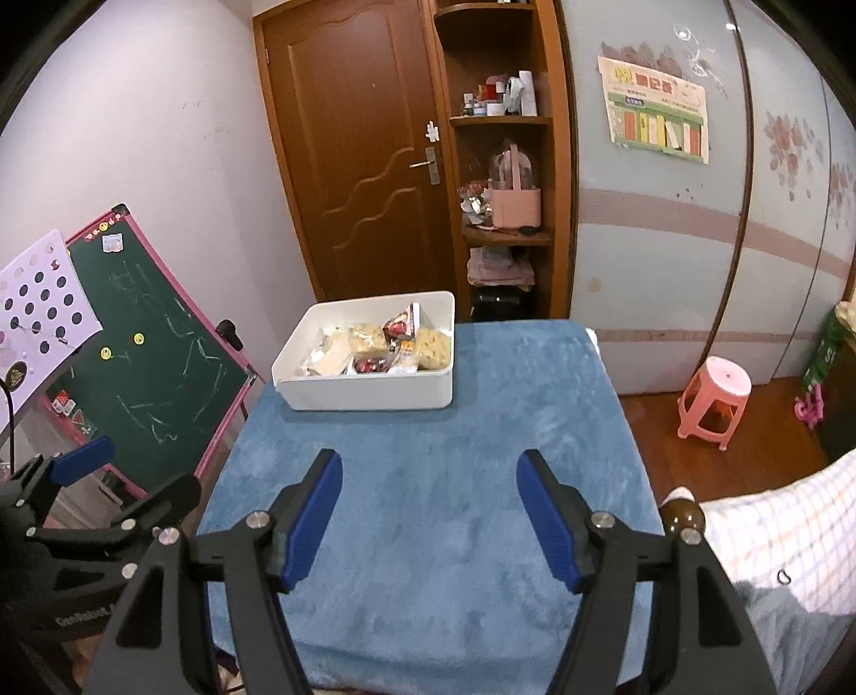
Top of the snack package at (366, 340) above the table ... 0.073 m
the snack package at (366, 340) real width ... 0.067 m
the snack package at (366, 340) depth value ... 0.586 m
